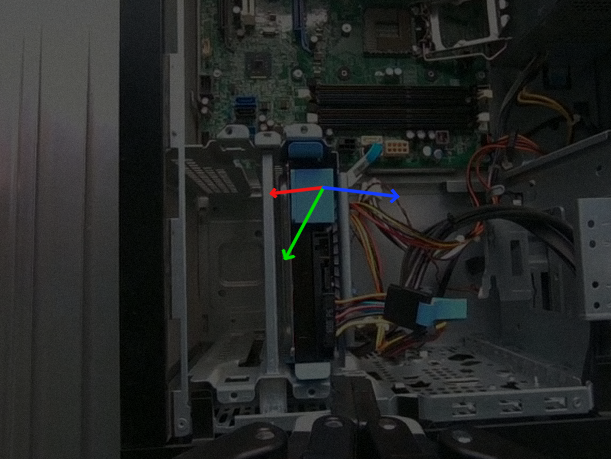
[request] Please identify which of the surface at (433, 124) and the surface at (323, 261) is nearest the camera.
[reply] surface at (323, 261)
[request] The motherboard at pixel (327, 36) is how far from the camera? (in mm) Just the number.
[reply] 369
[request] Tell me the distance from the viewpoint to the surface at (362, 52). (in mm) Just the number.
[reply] 369
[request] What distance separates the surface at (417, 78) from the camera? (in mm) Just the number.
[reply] 370
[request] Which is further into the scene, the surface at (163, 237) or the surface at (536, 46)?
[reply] surface at (536, 46)
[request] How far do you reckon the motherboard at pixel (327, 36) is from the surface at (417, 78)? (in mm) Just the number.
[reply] 87
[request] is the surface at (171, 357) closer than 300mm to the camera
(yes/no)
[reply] Yes
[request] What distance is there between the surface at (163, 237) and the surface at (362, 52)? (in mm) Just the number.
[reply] 265
